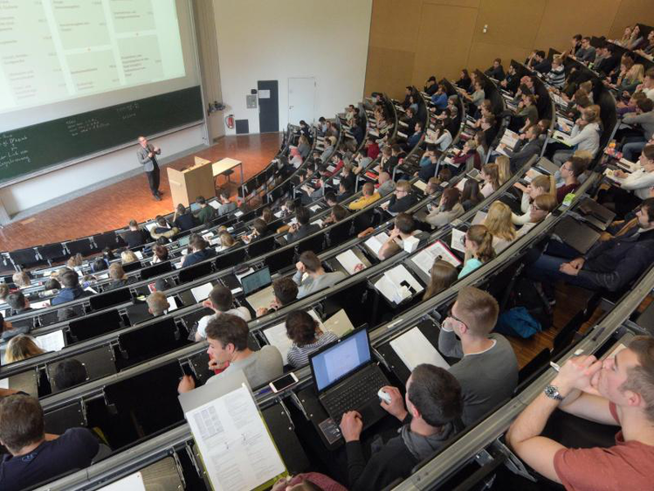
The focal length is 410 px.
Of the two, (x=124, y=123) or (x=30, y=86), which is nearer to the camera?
(x=30, y=86)

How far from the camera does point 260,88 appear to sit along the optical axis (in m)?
15.3

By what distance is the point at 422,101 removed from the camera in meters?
11.1

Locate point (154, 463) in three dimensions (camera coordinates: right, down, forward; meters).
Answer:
(-0.83, 1.05, 1.95)

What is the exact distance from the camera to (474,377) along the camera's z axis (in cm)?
233

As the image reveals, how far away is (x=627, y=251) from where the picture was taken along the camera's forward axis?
363cm

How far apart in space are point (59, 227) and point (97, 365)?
26.5ft

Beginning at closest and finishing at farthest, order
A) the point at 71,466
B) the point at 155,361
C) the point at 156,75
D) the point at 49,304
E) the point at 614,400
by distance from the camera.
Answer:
the point at 614,400, the point at 71,466, the point at 155,361, the point at 49,304, the point at 156,75

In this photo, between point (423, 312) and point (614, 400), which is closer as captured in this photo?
point (614, 400)

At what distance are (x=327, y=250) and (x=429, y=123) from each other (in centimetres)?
701

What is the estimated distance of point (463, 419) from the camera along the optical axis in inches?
93.8

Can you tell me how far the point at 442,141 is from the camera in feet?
28.4

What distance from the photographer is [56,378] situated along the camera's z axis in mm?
2846

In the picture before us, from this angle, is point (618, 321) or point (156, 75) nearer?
point (618, 321)

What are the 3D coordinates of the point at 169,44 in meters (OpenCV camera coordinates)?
(-4.59, -5.88, 11.87)

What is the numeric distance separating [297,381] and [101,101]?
11.2 m

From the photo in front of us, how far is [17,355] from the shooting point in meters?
3.23

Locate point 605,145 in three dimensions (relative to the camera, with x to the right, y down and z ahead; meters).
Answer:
(4.34, -1.56, 6.33)

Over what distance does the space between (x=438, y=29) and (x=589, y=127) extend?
377 inches

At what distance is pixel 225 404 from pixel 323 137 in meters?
11.4

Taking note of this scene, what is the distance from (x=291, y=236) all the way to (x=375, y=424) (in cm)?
404

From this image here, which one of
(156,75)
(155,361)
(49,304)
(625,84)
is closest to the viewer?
(155,361)

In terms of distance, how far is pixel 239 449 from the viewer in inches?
72.6
